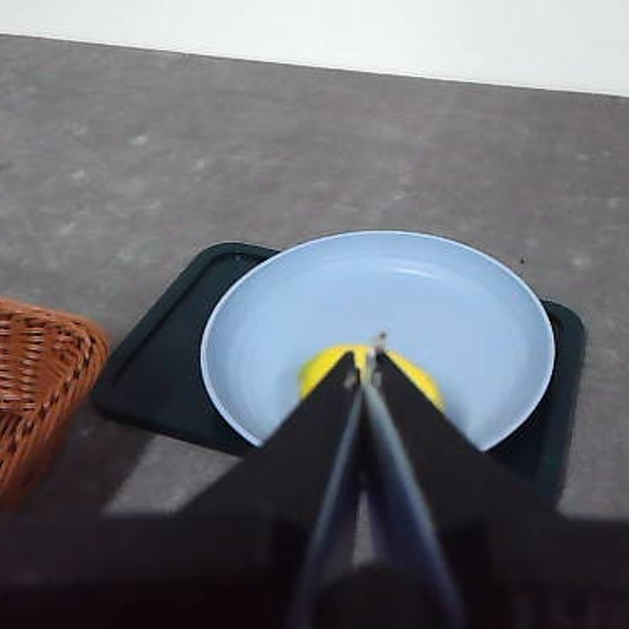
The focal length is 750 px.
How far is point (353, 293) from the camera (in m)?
0.487
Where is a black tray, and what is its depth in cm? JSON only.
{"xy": [148, 387], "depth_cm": 44.0}
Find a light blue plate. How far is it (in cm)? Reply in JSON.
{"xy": [454, 310], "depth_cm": 47.2}
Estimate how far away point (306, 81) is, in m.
0.802
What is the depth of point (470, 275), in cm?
48.3
